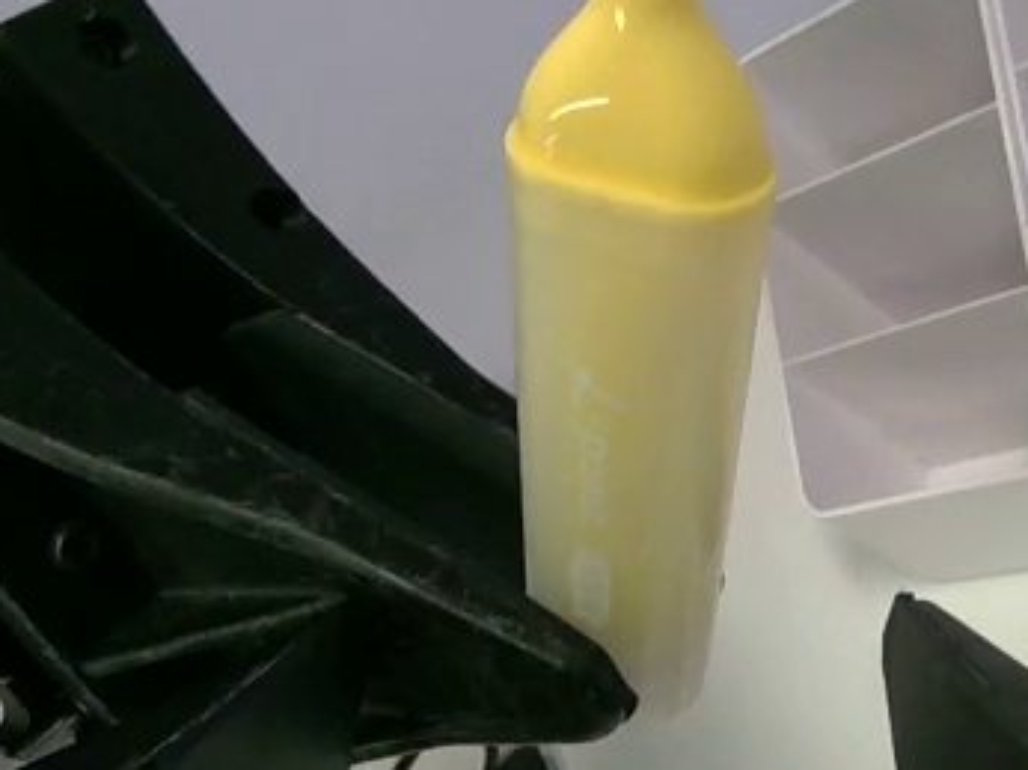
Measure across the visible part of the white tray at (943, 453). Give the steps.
Real span ~ 18.9 cm
Edges: (816, 19), (1010, 569)
Span in pixels = sqrt((1010 - 816)**2 + (569 - 19)**2) = 583 px
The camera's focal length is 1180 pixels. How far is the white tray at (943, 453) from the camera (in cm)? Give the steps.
Depth = focal length * real span / span in pixels = 1180 * 18.9 / 583 = 38.3 cm
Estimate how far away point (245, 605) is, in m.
0.153
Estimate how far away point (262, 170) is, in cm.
16.4
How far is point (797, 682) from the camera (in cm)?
45.0
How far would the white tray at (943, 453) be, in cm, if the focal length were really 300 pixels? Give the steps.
Depth = focal length * real span / span in pixels = 300 * 18.9 / 583 = 9.7 cm
